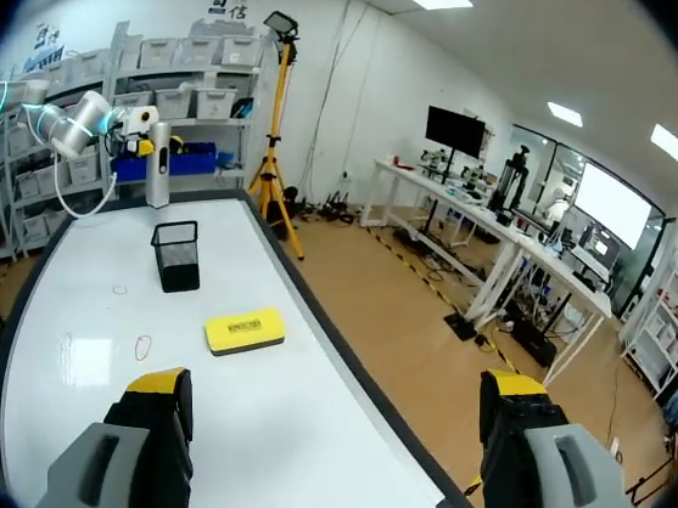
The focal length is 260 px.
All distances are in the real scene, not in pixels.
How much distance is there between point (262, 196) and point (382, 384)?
1629 mm

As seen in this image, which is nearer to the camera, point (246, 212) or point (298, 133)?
point (246, 212)

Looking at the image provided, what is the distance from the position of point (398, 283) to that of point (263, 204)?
125.4 cm

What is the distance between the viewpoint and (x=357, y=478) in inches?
7.75

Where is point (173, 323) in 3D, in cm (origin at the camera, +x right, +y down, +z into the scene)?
(-24.9, 10.3, 31.8)

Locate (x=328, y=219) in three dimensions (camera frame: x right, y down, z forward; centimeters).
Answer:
(-11.8, -37.5, 275.5)

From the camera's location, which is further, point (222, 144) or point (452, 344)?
point (222, 144)

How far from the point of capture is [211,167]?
1.69 metres

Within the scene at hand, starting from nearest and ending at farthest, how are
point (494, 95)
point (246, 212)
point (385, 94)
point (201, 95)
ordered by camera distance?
point (246, 212) → point (201, 95) → point (385, 94) → point (494, 95)

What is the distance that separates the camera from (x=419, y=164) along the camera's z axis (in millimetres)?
2752

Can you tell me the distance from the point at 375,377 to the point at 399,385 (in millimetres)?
139

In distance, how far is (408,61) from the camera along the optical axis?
2489 millimetres

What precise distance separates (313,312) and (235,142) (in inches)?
88.04

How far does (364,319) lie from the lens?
156.4cm

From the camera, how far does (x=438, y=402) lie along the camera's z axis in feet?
3.61

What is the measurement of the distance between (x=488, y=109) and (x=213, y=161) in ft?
15.11

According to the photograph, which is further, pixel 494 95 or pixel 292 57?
pixel 494 95

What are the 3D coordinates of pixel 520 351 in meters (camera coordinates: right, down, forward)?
(1.409, 0.741, 1.515)

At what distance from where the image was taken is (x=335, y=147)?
2.73 metres

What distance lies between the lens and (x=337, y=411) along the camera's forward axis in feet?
0.89

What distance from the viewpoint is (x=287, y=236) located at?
2180 mm

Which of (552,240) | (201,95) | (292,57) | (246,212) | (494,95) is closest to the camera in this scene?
(246,212)

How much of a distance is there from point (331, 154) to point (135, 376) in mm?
2846
